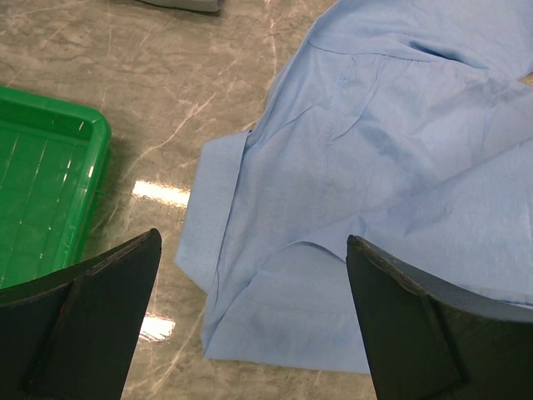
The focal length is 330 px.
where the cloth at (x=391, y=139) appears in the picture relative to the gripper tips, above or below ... above
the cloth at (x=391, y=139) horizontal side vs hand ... right
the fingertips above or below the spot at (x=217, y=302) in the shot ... above
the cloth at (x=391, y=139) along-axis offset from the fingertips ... 21.1 centimeters
